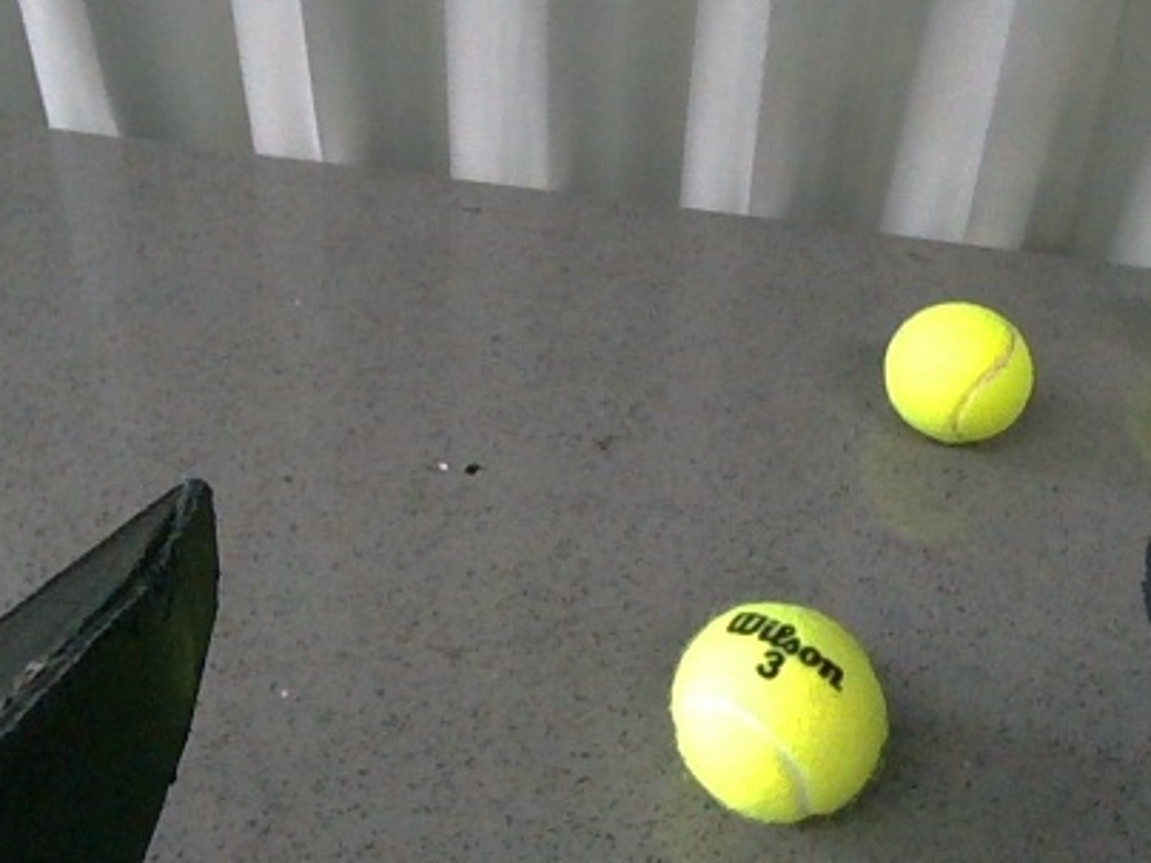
### Range to the yellow tennis ball at (776, 690) (inches)? Answer in JSON.
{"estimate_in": 13.6}

### Give your best guess for how wide the yellow tennis ball at (776, 690) is. In inches, please. Answer in JSON.
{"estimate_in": 2.6}

